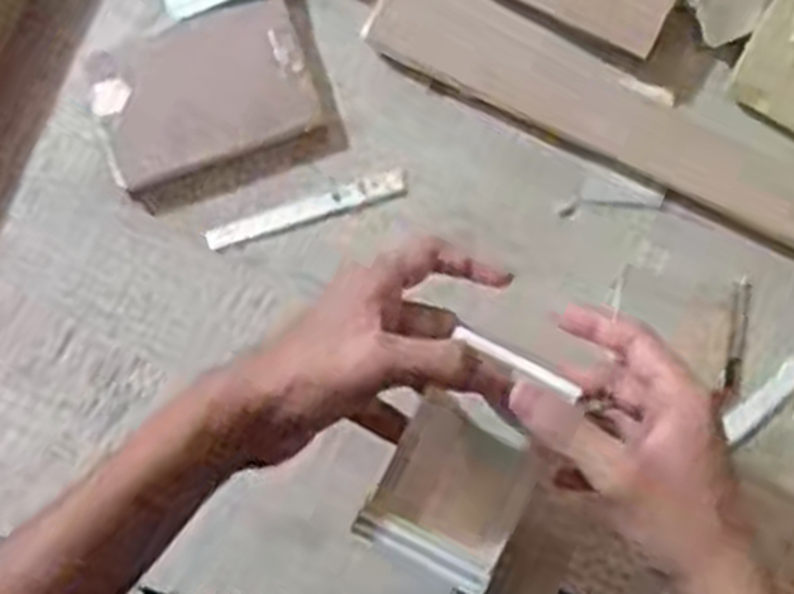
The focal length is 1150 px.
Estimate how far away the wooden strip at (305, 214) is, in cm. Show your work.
Edges: (207, 245), (406, 178)
Real size ~ 12.0 cm
Size in the image = sqrt((406 - 207)**2 + (245 - 178)**2) = 210 px
Depth = focal length * real size / size in the image = 1150 * 12.0 / 210 = 65.7 cm
